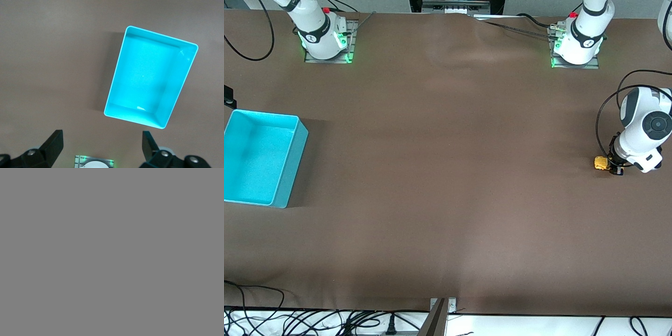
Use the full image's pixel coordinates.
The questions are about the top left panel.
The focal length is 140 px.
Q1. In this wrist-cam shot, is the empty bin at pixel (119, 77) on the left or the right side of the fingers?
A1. right

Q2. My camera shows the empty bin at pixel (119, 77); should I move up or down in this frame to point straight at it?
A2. up

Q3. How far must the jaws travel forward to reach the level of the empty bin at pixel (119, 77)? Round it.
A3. 0.40m

